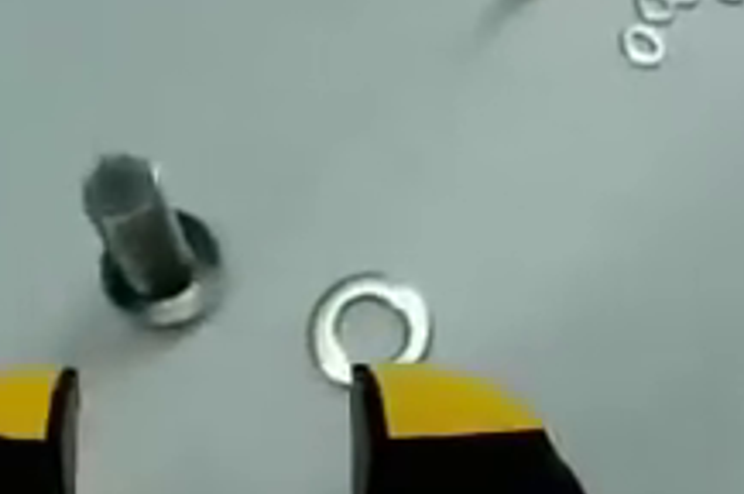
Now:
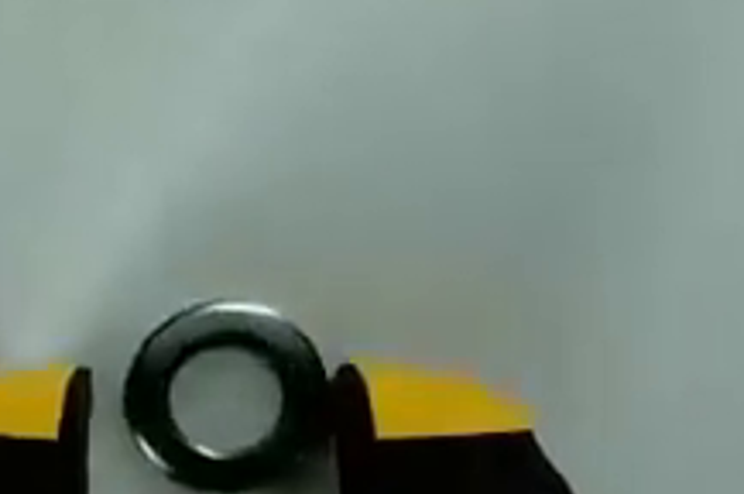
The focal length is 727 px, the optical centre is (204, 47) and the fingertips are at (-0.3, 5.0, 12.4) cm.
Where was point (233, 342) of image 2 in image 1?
[379, 301]
